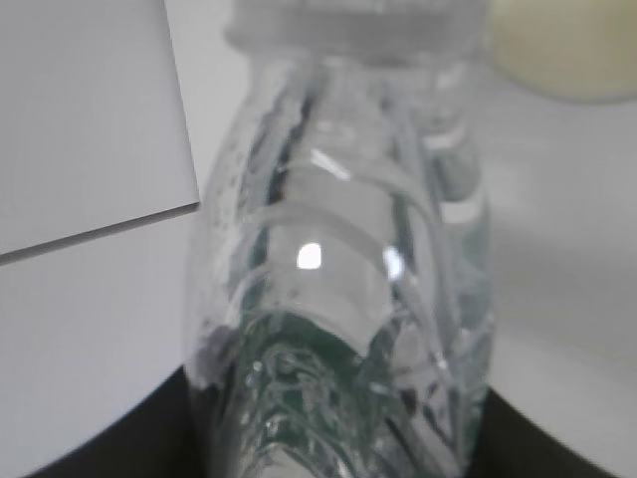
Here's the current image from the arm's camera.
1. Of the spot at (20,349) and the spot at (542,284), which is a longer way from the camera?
spot at (20,349)
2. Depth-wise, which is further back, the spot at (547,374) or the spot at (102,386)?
spot at (102,386)
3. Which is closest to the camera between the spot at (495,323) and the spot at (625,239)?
spot at (625,239)
